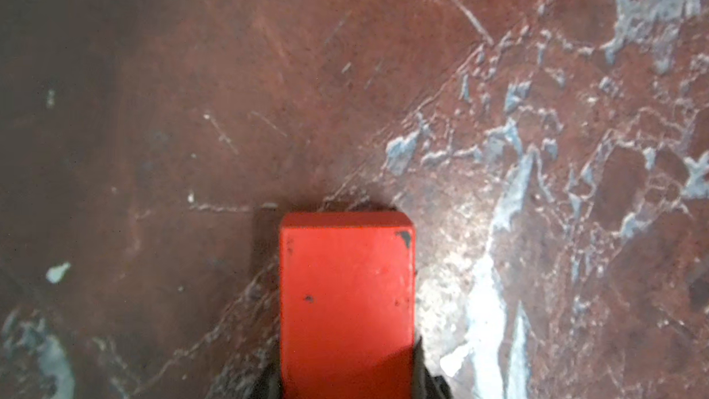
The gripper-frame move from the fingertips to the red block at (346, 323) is 0.0 centimeters to the right, 2.2 centimeters up and 0.4 centimeters back.
